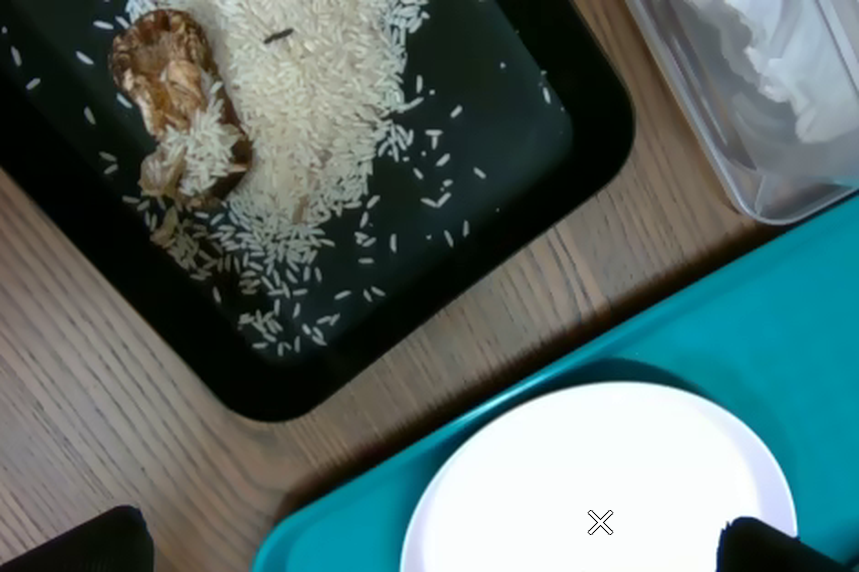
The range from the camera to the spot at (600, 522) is 11.4 inches.
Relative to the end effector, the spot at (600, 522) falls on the right.
